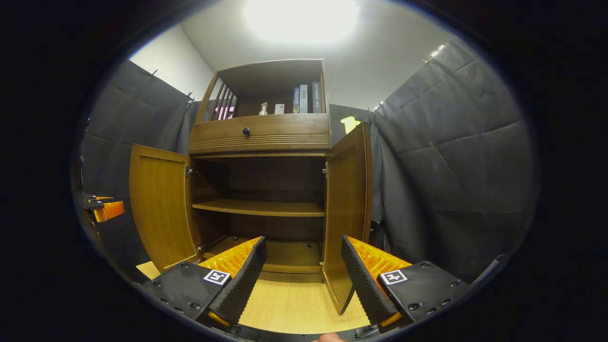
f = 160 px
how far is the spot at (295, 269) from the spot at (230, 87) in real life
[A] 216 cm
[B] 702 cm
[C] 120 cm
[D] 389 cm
[C]
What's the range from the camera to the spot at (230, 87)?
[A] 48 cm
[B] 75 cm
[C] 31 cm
[B]
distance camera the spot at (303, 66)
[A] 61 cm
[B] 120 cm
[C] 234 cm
[A]
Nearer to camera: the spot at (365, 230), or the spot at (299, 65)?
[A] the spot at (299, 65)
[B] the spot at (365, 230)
[B]
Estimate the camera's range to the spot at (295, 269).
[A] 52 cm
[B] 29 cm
[A]
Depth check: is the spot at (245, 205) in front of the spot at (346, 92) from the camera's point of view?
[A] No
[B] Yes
[B]
